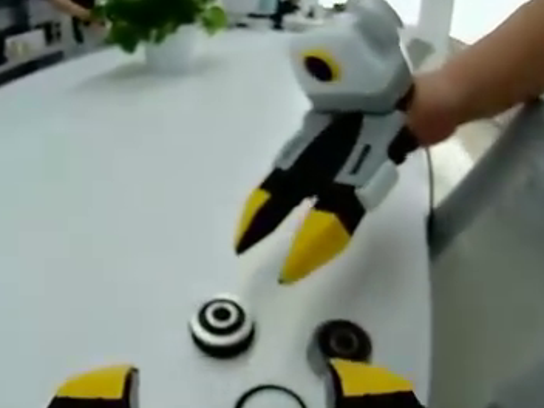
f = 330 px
Give the depth of the surface at (414,353) relative to the camera.
a) 8 inches
b) 15 inches
c) 5 inches
a)
does the camera sit more than 5 inches from the surface at (384,141)
a) Yes
b) No
a)
Find the depth of the surface at (257,238).
a) 6 inches
b) 14 inches
c) 9 inches
c)
